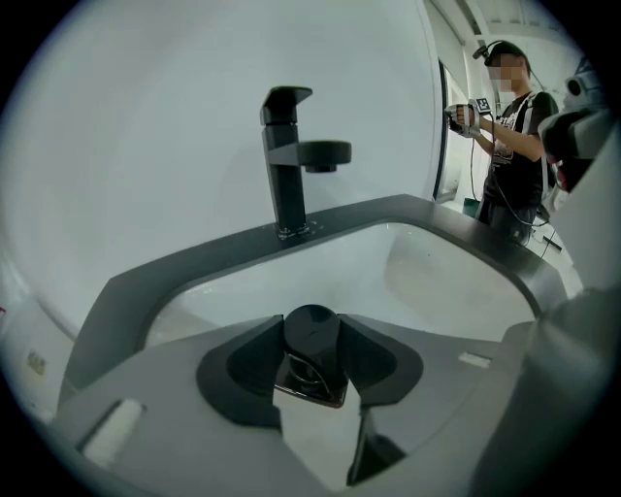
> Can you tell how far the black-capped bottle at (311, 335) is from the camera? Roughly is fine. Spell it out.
nine centimetres
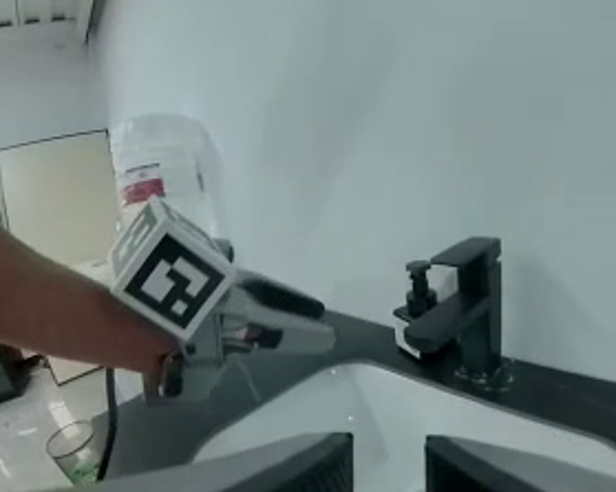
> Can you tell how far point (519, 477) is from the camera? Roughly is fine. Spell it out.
six centimetres
